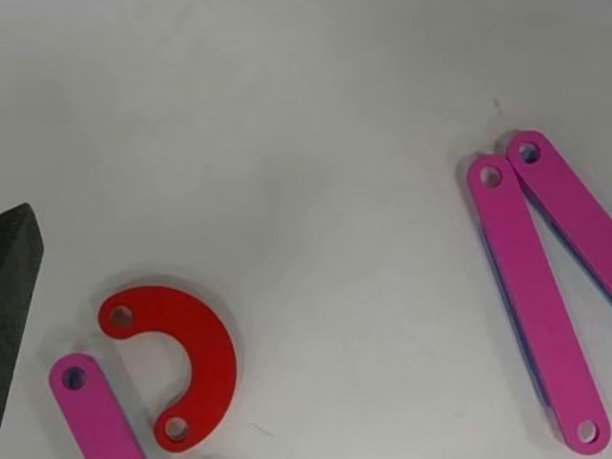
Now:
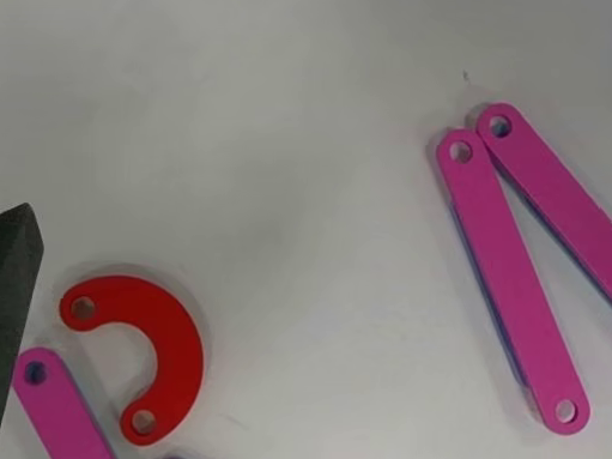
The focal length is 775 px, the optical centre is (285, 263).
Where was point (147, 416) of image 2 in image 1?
[180, 424]
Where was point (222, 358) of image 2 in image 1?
[253, 369]
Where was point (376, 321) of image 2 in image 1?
[404, 339]
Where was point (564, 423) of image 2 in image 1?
[585, 443]
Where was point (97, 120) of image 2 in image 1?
[140, 136]
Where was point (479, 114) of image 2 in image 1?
[509, 141]
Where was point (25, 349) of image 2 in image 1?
[61, 354]
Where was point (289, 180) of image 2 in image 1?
[323, 199]
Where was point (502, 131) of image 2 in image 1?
[531, 157]
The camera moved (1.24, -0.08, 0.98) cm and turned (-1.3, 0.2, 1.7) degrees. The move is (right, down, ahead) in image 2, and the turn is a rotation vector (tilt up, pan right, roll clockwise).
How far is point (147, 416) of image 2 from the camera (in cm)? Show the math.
Match in image 1: (180, 424)
Lens distortion: small
With the camera's turn undone = (180, 424) rotated by (1.3, -0.2, -1.7) degrees = (182, 409)
Shift in x = 182 − 147 = 35 px
Pixels from centre = 182 − 285 = -103 px
Depth = (focal length × move right − pixels from centre × move ahead) ÷ shift = (775 × 1.24 − (-103) × 0.98) ÷ 35 = (961 − (-100.94)) ÷ 35 = 1061.94 ÷ 35 = 30.3 cm
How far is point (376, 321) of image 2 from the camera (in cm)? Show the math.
Match in image 1: (404, 339)
Lens distortion: small
With the camera's turn undone = (404, 339) rotated by (1.3, -0.2, -1.7) degrees = (403, 318)
Shift in x = 403 − 376 = 27 px
Pixels from centre = 403 − 285 = 118 px
Depth = (focal length × move right − pixels from centre × move ahead) ÷ shift = (775 × 1.24 − 118 × 0.98) ÷ 27 = (961 − 115.64) ÷ 27 = 845.36 ÷ 27 = 31.3 cm
